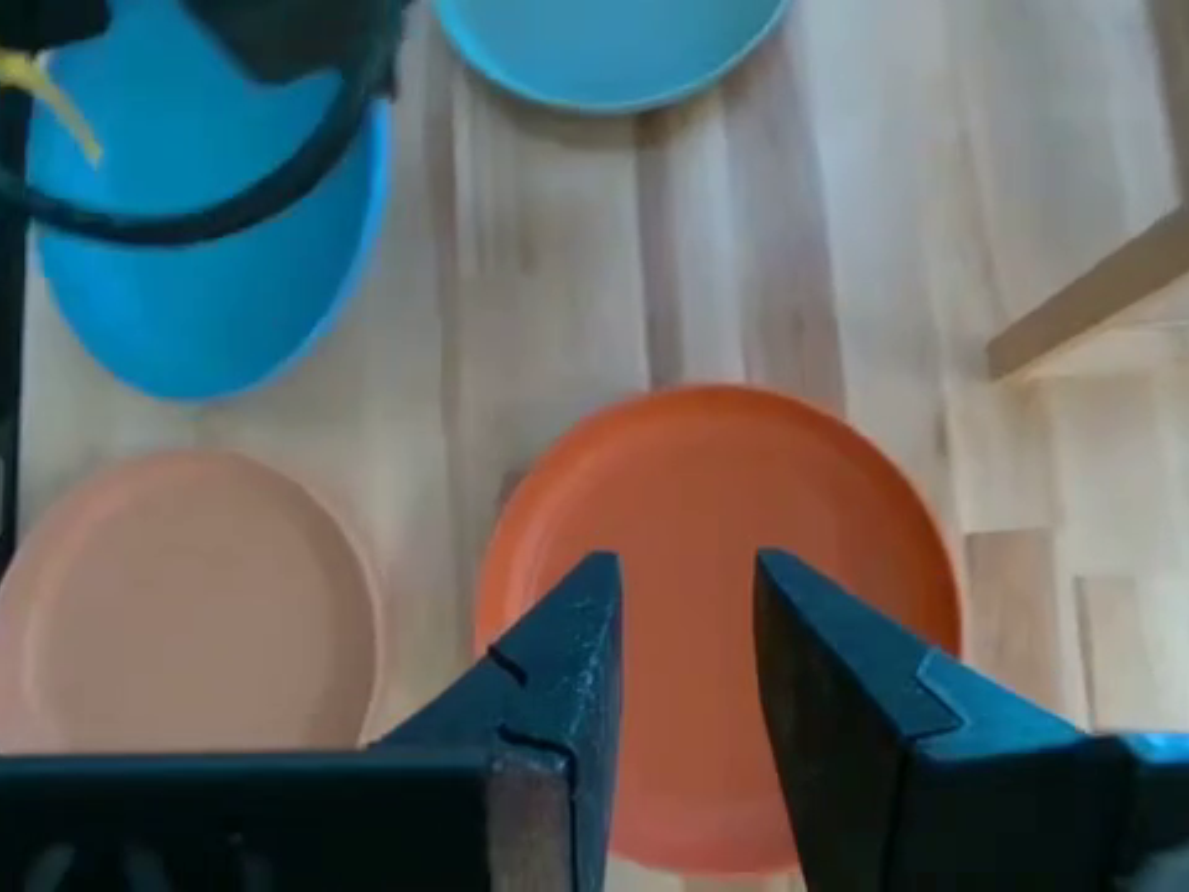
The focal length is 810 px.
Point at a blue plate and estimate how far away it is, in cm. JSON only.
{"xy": [595, 58], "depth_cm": 39.5}
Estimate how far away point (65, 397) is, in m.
0.399
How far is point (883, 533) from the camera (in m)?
0.340
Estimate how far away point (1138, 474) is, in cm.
34.9
